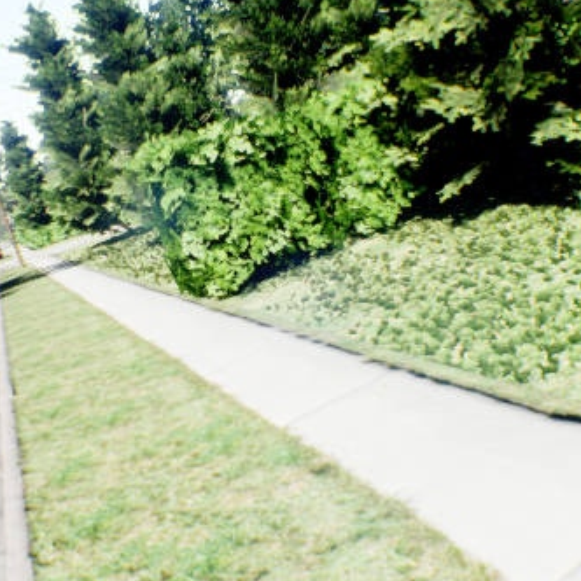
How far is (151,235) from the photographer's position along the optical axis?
993 inches

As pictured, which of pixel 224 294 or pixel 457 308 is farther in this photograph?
pixel 224 294

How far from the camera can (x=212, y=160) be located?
8.47 m

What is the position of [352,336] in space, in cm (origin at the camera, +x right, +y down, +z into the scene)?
(62, 48, 614)

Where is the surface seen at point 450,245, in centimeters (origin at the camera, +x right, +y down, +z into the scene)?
(227, -68, 853)

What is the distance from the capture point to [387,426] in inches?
160

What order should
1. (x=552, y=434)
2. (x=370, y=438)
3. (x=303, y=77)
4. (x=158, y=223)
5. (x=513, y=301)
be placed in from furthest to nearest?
(x=303, y=77) > (x=158, y=223) > (x=513, y=301) > (x=370, y=438) > (x=552, y=434)

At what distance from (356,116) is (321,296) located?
4236mm

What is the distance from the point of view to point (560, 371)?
437 centimetres

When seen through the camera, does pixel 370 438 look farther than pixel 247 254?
No

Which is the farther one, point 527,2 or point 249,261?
point 249,261

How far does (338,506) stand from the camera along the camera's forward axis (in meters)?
3.34

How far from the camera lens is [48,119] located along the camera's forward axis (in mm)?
25530

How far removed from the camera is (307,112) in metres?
9.66

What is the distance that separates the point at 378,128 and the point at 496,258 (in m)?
3.72

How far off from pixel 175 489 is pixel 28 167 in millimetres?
52832

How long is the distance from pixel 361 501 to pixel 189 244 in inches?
262

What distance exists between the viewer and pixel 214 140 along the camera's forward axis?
353 inches

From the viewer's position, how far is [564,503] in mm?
2970

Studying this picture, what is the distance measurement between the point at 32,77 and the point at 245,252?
875 inches

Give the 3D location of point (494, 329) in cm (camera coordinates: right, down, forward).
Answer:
(178, 33, 532)

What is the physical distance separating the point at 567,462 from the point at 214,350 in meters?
4.14

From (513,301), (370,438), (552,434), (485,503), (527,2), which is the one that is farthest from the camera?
(527,2)
